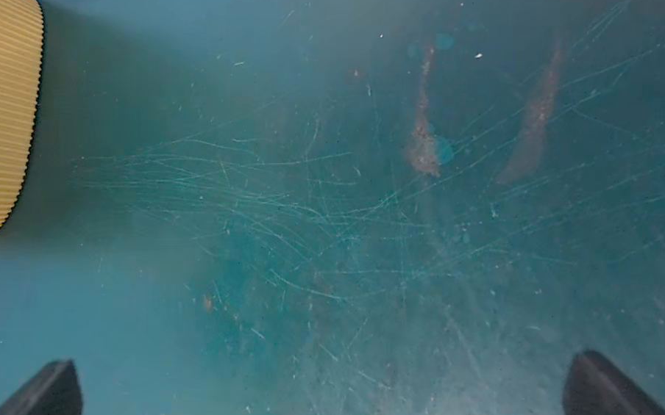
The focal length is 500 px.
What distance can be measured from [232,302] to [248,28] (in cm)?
13.9

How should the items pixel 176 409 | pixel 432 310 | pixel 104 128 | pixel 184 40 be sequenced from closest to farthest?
pixel 432 310 → pixel 176 409 → pixel 184 40 → pixel 104 128

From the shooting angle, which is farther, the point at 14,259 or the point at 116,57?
the point at 14,259

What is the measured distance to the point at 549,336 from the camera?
19.3cm

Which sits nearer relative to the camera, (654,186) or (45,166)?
(654,186)

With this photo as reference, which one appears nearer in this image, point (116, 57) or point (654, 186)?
point (654, 186)

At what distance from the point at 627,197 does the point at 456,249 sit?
0.062 metres

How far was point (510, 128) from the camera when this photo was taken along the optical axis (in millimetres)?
201

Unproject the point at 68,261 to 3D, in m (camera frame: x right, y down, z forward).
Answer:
(-0.173, 0.031, 0.326)

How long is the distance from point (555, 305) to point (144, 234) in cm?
21.7

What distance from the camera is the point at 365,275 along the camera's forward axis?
0.227m

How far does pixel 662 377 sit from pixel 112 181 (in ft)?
0.943

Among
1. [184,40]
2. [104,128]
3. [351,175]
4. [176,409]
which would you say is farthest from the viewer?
[104,128]

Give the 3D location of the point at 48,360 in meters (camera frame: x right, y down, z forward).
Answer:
(-0.180, 0.087, 0.326)

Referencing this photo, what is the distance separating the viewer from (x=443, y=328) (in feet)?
0.690

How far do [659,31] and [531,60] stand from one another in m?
0.043

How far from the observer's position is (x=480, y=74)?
0.680ft

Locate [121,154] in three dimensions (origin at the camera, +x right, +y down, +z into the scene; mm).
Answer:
(-136, -33, 312)

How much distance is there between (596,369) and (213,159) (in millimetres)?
217

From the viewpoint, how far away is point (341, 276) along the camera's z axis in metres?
0.233

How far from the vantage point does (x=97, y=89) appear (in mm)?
331

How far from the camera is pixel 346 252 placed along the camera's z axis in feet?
0.762

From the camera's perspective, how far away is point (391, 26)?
228mm
